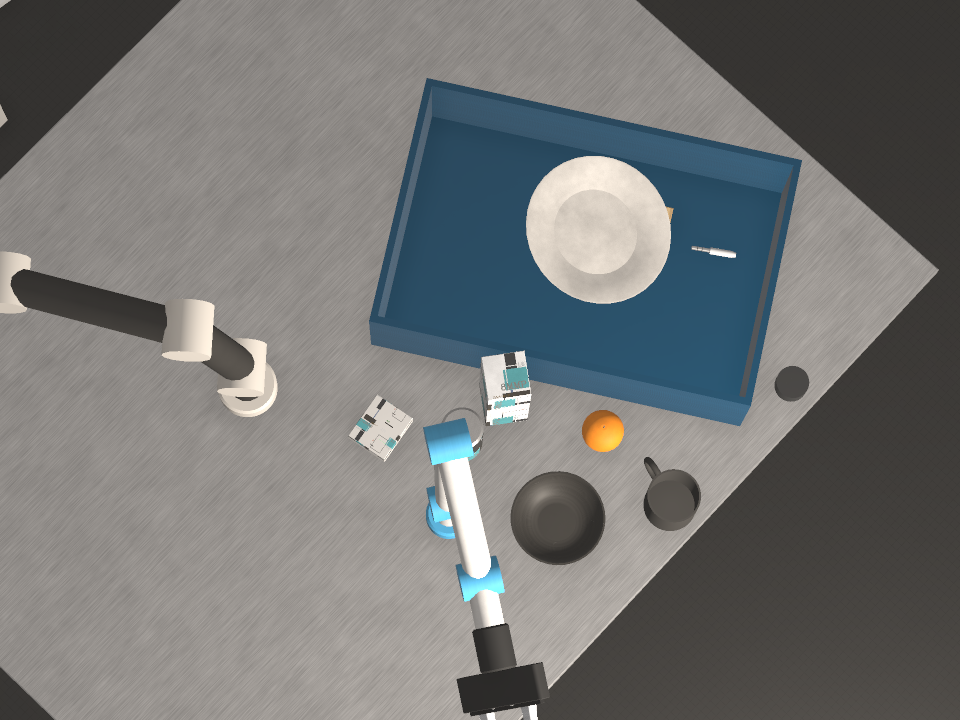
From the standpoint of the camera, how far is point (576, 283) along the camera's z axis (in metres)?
4.811

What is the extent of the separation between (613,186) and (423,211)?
310 mm

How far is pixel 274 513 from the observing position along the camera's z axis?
4816 mm

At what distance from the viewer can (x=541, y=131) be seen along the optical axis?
4.896 meters

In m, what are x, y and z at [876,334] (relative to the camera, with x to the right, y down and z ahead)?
(0.633, -0.041, 4.890)

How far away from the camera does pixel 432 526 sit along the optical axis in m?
4.781

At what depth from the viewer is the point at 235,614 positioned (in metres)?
4.782

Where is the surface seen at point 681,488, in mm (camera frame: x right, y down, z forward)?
(318, 203, 4830)

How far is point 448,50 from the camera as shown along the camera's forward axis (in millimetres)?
4976

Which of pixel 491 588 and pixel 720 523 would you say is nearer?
pixel 491 588

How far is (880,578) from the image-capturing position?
5606mm

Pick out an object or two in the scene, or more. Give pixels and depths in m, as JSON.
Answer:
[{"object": "mug", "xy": [670, 497], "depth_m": 4.827}, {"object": "plate", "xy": [598, 229], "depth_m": 4.846}]

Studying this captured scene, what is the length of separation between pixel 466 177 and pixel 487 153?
53mm

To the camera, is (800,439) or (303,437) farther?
(800,439)

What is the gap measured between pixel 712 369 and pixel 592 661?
89.2cm

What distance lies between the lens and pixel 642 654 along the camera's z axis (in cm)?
557.1

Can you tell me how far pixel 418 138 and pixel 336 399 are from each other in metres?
0.437

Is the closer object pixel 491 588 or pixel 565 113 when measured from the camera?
pixel 491 588
